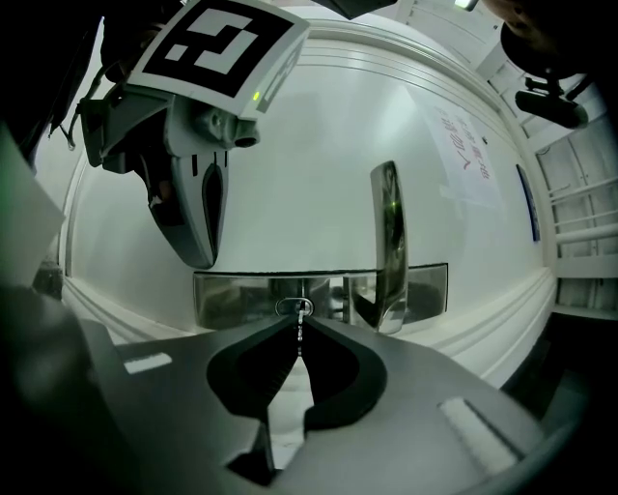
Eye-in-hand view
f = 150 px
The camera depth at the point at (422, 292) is 15 cm.
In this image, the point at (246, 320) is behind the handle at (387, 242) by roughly 5 cm.
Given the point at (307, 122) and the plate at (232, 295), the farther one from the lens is the point at (307, 122).
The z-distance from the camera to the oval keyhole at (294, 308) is 14 cm.
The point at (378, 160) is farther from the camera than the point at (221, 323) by 3 cm.
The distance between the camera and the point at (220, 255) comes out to 16 cm.
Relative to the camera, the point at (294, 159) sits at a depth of 17 cm.
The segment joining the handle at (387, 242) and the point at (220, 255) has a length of 17 cm.
